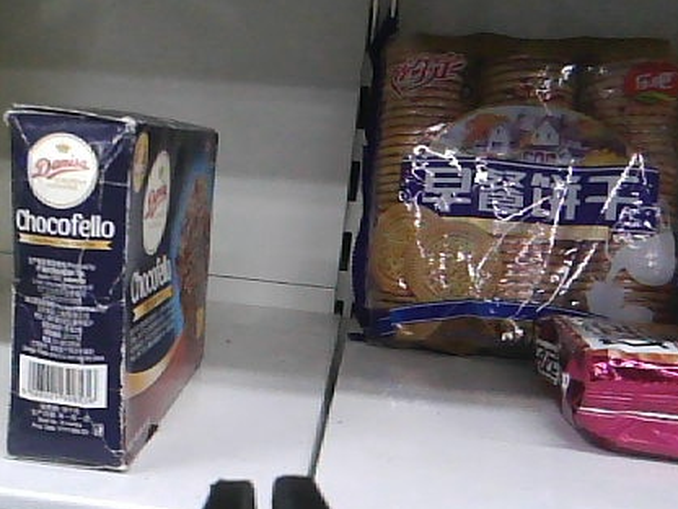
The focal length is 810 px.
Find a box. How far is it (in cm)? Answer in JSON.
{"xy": [113, 186], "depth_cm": 25.6}
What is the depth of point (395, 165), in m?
0.47
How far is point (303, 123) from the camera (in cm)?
55.1
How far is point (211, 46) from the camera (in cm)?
55.0
